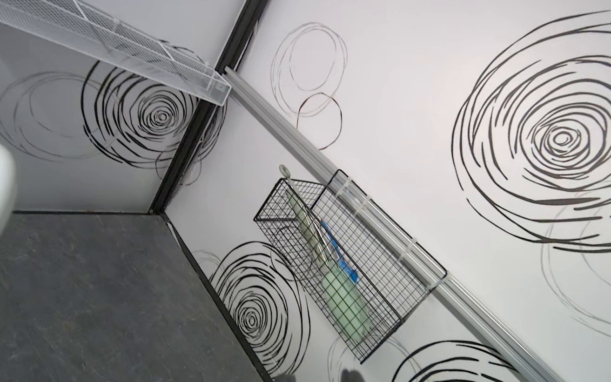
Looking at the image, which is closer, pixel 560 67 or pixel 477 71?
pixel 560 67

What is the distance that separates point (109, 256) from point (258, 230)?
12.64 inches

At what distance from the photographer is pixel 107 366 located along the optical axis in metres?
0.51

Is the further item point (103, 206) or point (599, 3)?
point (103, 206)

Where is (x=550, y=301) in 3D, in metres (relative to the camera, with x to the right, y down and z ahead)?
(0.357, 0.151, 0.431)

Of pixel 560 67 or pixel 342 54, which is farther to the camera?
pixel 342 54

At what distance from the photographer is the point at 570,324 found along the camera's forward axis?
0.42 m

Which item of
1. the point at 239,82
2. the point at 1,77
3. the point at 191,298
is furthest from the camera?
the point at 239,82

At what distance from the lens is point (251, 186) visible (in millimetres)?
794

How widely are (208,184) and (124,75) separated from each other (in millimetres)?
309

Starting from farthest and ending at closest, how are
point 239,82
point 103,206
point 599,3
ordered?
point 103,206 > point 239,82 > point 599,3

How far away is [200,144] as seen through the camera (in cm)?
90.7

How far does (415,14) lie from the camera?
576mm

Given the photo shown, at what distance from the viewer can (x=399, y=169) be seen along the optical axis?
1.885 feet

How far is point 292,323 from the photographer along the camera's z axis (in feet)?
2.27

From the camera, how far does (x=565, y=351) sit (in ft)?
1.37

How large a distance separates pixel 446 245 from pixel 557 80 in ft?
0.91

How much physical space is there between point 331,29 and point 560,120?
0.45m

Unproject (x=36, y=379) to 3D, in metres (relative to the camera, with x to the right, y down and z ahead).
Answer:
(-0.382, 0.253, 0.447)

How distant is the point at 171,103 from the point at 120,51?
217 millimetres

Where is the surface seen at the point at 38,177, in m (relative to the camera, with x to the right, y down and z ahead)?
(-0.573, -0.026, 0.699)

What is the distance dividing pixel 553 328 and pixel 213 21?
0.86 meters

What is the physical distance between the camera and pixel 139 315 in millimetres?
615
